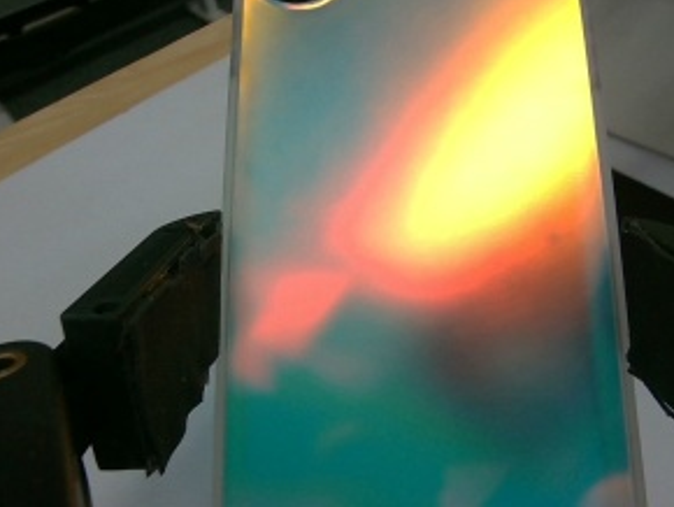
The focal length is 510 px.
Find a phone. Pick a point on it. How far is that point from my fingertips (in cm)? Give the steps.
Where the fingertips would meet: pixel (415, 262), depth ≈ 11.4 cm
Phone: pixel (421, 391), depth ≈ 8.2 cm
Forward = object depth - fingertip depth = 8.2 - 11.4 = -3.2 cm
Right of the fingertips ≈ -0.2 cm
Down from the fingertips ≈ 1.9 cm
Total distance = √(forward² + right² + down²) = √((-3.2)² + (-0.2)² + 1.9²) = 3.7 cm
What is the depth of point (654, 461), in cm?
19.1
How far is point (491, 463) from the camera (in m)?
0.08
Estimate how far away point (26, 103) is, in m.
1.52
